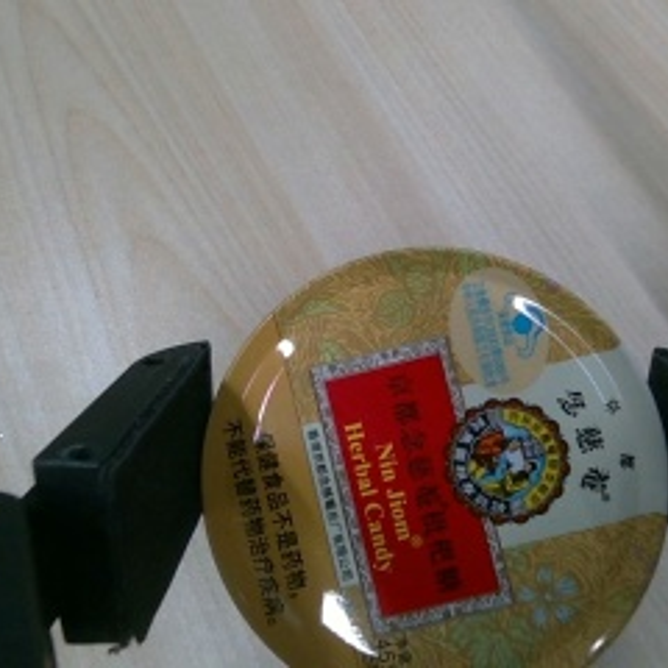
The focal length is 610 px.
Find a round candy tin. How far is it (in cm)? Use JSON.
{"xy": [435, 452], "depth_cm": 7.6}
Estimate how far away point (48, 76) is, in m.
0.164
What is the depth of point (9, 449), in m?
0.136
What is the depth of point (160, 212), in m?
0.151
